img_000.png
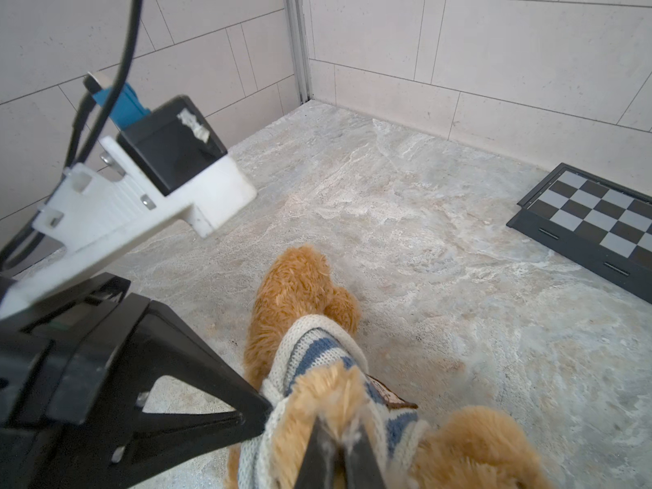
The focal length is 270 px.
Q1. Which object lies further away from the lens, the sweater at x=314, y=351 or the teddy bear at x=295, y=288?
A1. The teddy bear.

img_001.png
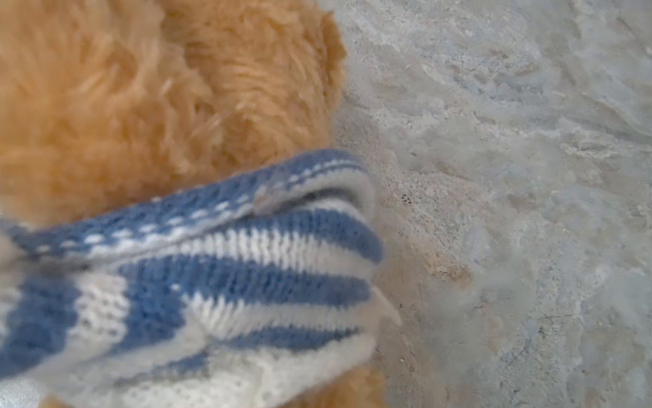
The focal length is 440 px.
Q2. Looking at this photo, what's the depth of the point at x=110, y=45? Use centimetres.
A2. 5.9cm.

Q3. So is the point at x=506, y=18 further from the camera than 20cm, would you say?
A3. Yes.

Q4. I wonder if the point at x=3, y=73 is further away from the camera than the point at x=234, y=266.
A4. No.

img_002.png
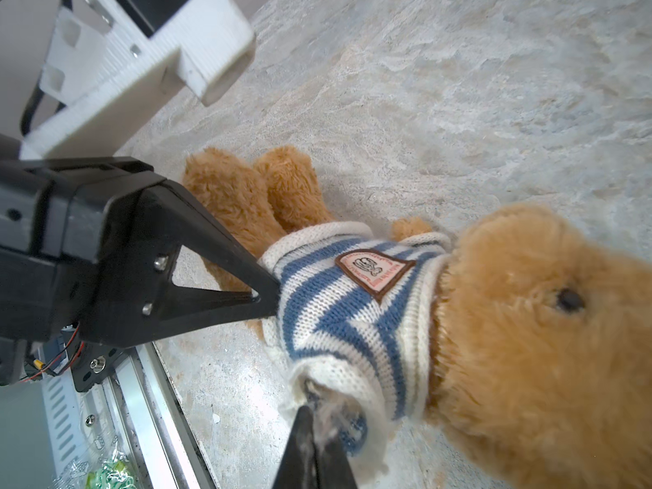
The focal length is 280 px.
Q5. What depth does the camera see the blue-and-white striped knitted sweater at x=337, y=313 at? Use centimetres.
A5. 12.4cm.

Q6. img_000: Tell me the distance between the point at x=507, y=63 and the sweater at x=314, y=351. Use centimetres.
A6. 54.4cm.

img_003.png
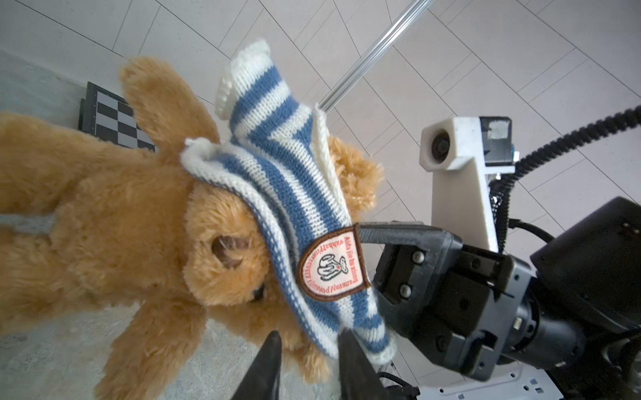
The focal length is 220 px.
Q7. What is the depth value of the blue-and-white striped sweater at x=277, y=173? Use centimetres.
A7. 10.4cm.

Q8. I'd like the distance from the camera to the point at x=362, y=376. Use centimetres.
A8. 6.6cm.

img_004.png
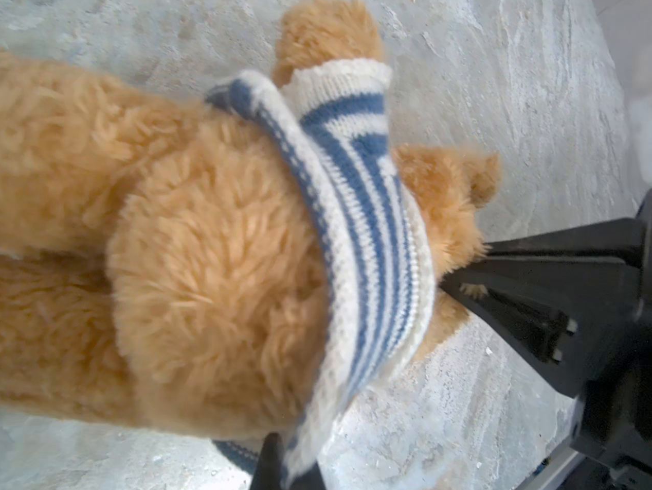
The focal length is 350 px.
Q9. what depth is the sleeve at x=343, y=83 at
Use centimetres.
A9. 11.5cm.

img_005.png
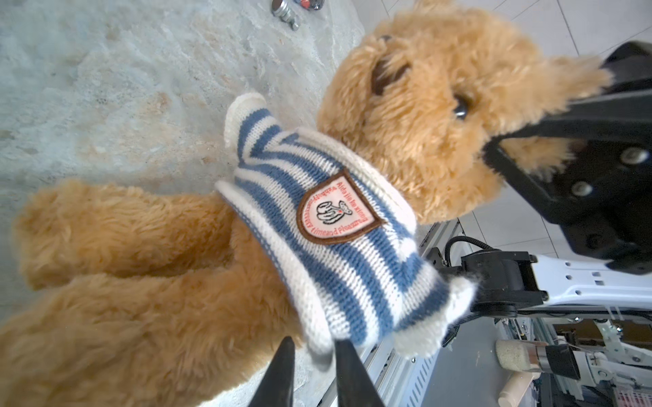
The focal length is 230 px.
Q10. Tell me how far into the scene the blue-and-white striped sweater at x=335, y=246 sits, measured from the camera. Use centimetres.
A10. 8.8cm.

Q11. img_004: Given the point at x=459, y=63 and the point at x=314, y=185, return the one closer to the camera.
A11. The point at x=314, y=185.

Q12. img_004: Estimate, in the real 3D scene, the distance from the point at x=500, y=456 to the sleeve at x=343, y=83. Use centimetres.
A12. 31.1cm.

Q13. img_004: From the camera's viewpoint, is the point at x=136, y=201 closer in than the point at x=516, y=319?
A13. Yes.

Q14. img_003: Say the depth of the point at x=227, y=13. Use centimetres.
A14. 47.6cm.

